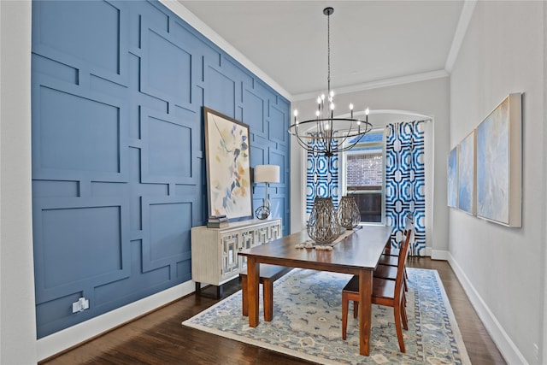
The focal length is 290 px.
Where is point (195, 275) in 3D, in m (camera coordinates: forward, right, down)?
(3.23, -0.88, 1.05)

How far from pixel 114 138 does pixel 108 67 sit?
60cm

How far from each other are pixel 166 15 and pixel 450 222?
488cm

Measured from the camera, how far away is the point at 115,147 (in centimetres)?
245

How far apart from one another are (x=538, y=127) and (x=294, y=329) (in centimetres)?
212

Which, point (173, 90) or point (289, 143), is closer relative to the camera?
point (173, 90)

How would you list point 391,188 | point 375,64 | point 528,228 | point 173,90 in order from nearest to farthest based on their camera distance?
1. point 528,228
2. point 173,90
3. point 375,64
4. point 391,188

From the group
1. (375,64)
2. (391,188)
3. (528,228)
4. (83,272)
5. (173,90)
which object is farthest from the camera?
(391,188)

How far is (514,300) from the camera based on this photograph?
191 cm

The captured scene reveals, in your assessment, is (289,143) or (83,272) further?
(289,143)

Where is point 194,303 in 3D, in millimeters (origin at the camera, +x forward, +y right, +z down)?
(2973, -819, 1249)

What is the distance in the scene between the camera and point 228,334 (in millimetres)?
2273

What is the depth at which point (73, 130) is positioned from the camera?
7.03 ft

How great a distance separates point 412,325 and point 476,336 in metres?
0.46

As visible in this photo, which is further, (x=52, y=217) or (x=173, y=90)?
(x=173, y=90)

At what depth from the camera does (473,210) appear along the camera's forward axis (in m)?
2.76

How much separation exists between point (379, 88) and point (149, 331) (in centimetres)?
505

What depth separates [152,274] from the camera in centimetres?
280

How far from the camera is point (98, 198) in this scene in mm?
2289

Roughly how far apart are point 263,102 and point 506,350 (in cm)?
433

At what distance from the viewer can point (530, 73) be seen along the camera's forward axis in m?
1.68

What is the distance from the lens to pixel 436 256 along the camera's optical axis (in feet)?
15.8

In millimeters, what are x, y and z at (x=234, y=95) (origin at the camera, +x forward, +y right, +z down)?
(4148, -562, -1261)
